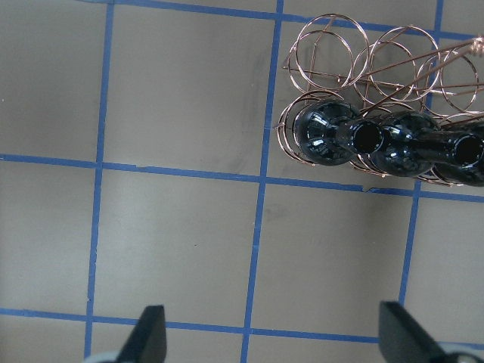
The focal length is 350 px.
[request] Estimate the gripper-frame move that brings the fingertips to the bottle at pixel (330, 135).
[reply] right 7.0 cm, up 8.1 cm and forward 18.7 cm
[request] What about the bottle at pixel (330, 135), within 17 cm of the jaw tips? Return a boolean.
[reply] false
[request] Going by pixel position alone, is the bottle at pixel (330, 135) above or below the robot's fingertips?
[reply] above
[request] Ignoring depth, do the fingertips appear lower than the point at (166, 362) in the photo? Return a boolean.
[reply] false
